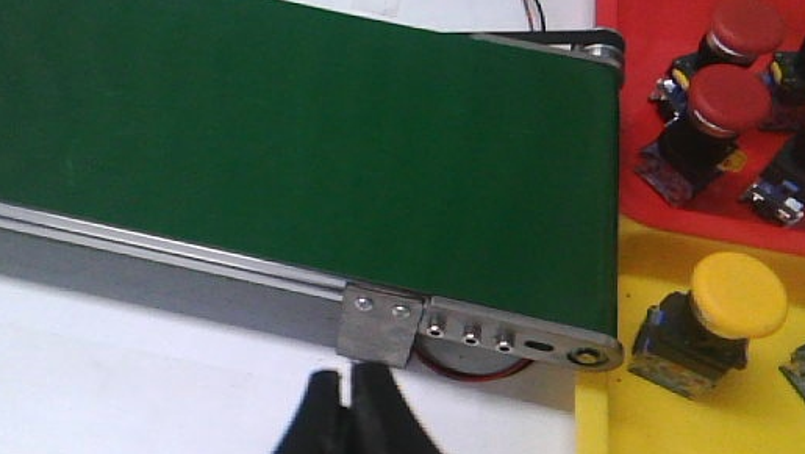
- need width of the red button at (747, 27)
Tell me briefly.
- The red button at (747, 27): about 0.035 m.
- need width of the yellow button at (741, 301)
Tell me briefly.
- The yellow button at (741, 301): about 0.036 m.
- Along the viewing direction, how far away is the yellow button at (741, 301)? Tell me briefly.
- Depth: 0.307 m.
